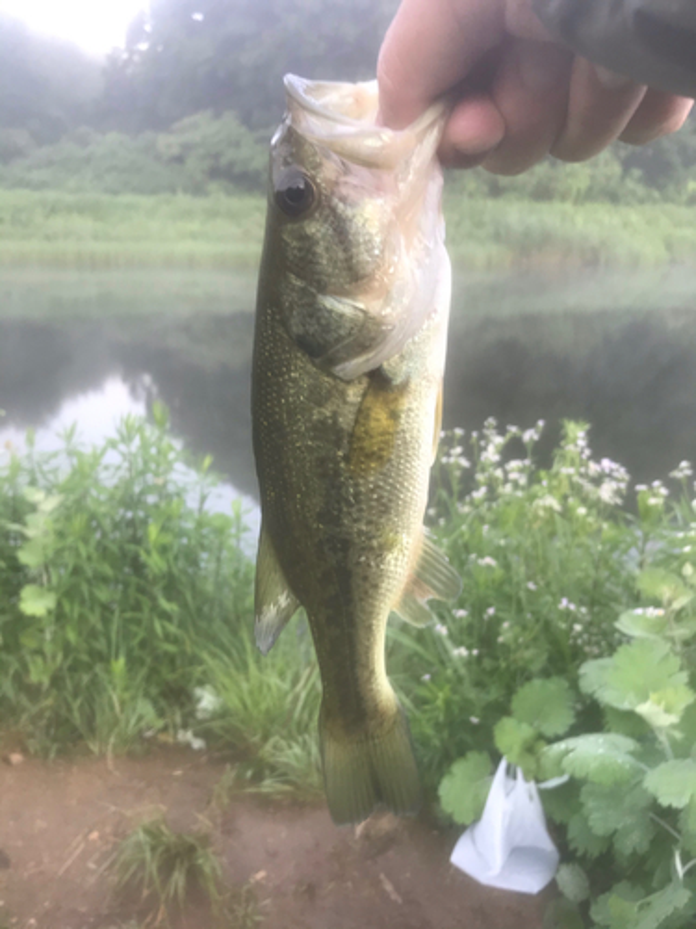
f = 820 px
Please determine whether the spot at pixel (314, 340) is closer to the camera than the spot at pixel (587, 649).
yes
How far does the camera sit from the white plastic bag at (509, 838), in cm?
approx. 97 cm
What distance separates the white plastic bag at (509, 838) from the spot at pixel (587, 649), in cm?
approx. 25 cm
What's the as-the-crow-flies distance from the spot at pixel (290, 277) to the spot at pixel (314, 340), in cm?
approx. 5 cm
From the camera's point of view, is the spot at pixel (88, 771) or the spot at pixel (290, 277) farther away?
the spot at pixel (88, 771)
